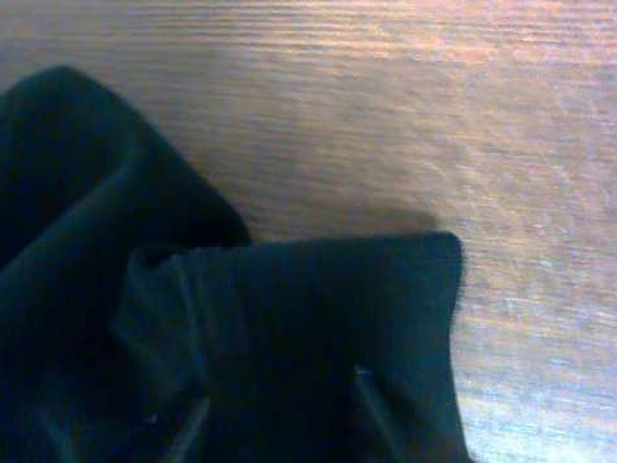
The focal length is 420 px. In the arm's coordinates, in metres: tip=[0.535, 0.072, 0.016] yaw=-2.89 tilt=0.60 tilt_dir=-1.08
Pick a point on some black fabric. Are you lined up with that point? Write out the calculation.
Black fabric: pixel (133, 309)
Going straight down, the gripper lands at: (287, 383)
Gap right in the image: about -0.042 m
Gap up in the image: about 0.016 m
Image right, in the arm's axes = (cos(yaw), sin(yaw)) = (cos(-2.89), sin(-2.89)) = (-0.969, -0.249)
Image up, in the arm's axes = (-sin(yaw), cos(yaw)) = (0.249, -0.969)
Move = gap right * image right + gap up * image up = -0.042 * (-0.969, -0.249) + 0.016 * (0.249, -0.969) = (0.045, -0.005) m
Goal = tip + move = (0.535, 0.072) + (0.045, -0.005) = (0.580, 0.067) m
Distance to move = sqrt(0.045^2 + (-0.005)^2) = 0.045 m
Lined up (within 0.02 m)? 0.045 >= 0.02, so no
